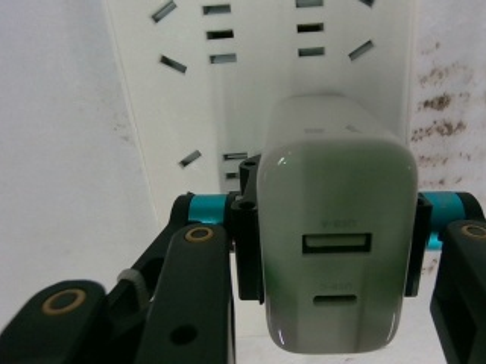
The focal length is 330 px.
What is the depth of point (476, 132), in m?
0.134
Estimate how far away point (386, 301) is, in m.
0.070
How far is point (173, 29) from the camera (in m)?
0.090
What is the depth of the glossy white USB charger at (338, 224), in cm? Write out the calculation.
True span ≈ 2.9 cm
Endpoints: (260, 224), (412, 224)
Span in the image = 412 - 260 = 152 px
Depth = focal length × true span / span in the image = 330 × 2.9 / 152 = 6.3 cm
